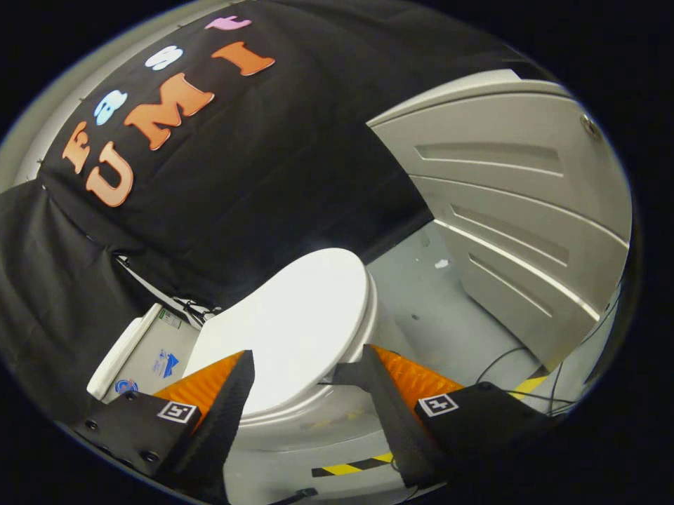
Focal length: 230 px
Operator: Report the depth value at pixel x=163, y=199. In cm, please.
Robot: 51.5cm.
Operator: How far is pixel x=163, y=199 located from pixel x=200, y=292? In cm, please.
Robot: 37.2cm.
Operator: Camera-to-pixel x=200, y=292 range? In cm, please.
Robot: 66.2cm.
Operator: Tell me the distance between pixel x=239, y=152 and pixel x=201, y=192. In cm, please.
Robot: 16.6cm.
Operator: Is the separation between pixel x=320, y=117 and the camera under 30cm?
Robot: No.
Operator: What is the distance between pixel x=320, y=117 and pixel x=340, y=153, measured point to point? In cm, please.
Robot: 12.7cm.
